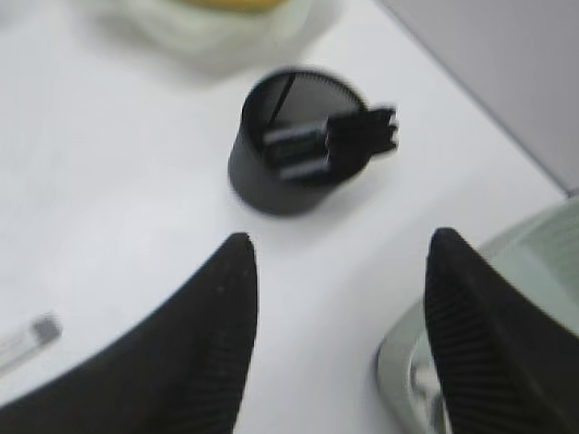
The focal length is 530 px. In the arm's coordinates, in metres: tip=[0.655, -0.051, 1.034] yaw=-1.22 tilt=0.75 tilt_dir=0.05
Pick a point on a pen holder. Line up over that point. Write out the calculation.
Pen holder: pixel (294, 98)
Spot straight below the gripper: (237, 301)
Offset right in the picture ≈ 0.028 m
Offset up in the picture ≈ 0.128 m
Picture right, in the arm's axes = (cos(yaw), sin(yaw)) = (cos(-1.22), sin(-1.22)) = (0.344, -0.939)
Picture up, in the arm's axes = (-sin(yaw), cos(yaw)) = (0.939, 0.344)
Move = offset right × picture right + offset up × picture up = 0.028 × (0.344, -0.939) + 0.128 × (0.939, 0.344) = (0.130, 0.018) m
Goal = tip + move = (0.655, -0.051) + (0.130, 0.018) = (0.785, -0.033) m
Distance to move = √(0.130² + 0.018²) = 0.131 m
Already lined up (within 0.02 m)? 0.131 ≥ 0.02, so no
